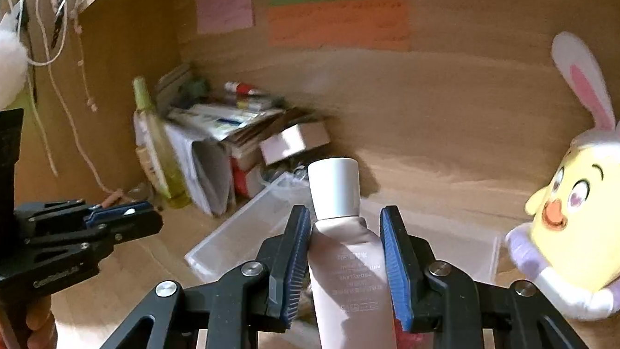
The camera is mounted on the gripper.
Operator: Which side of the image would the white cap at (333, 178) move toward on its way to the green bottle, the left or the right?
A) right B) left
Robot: B
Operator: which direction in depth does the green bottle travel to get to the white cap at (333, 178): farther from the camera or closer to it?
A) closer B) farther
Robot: A
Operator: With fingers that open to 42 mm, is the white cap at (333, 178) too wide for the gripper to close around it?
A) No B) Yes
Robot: A
